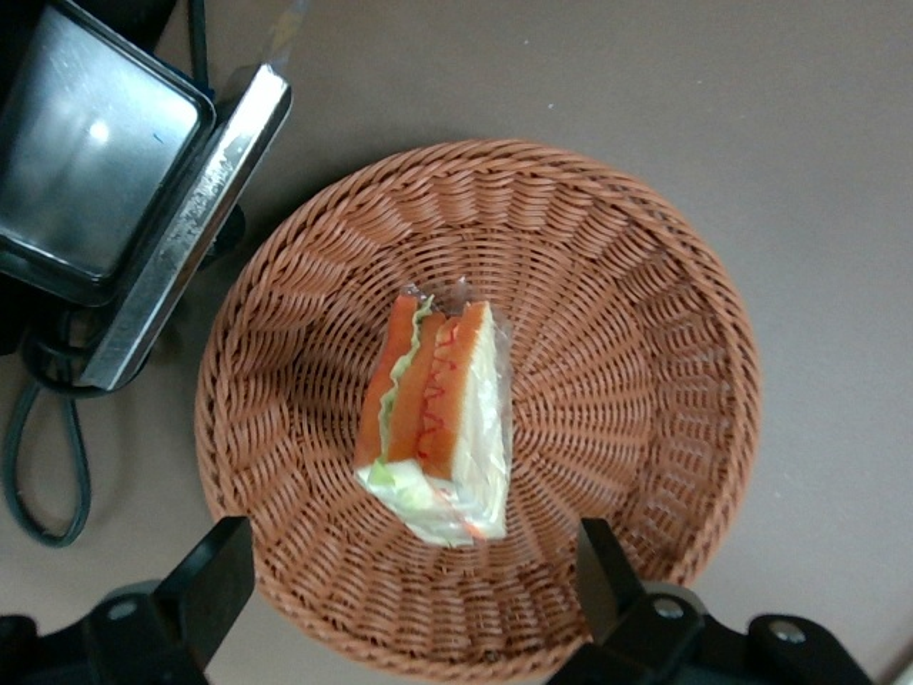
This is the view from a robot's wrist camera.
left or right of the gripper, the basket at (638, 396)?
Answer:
right
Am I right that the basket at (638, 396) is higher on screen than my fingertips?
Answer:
yes
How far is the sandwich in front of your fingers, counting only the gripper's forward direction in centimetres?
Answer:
4.8
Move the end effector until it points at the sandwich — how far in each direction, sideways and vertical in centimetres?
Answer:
right 0.2, up 0.8
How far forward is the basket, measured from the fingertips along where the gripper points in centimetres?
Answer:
16.8
